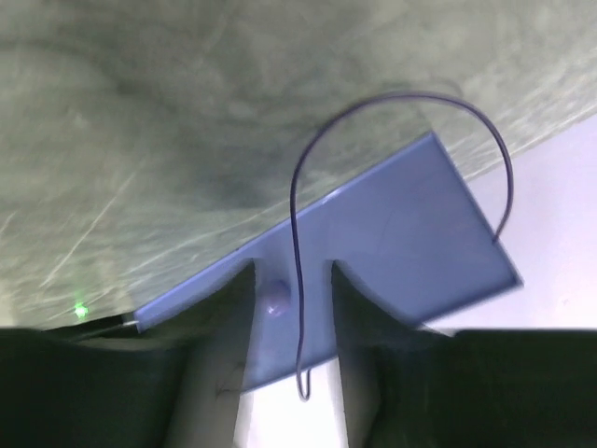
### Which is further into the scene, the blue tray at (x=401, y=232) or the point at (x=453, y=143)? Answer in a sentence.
Between the point at (x=453, y=143) and the blue tray at (x=401, y=232), the one that lies farther from the camera is the point at (x=453, y=143).

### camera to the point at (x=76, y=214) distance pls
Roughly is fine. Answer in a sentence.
From where the picture was taken, the point at (x=76, y=214) is about 105 millimeters away.

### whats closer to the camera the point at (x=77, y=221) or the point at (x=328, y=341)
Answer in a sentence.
Checking the point at (x=77, y=221) against the point at (x=328, y=341), the one with less depth is the point at (x=77, y=221).

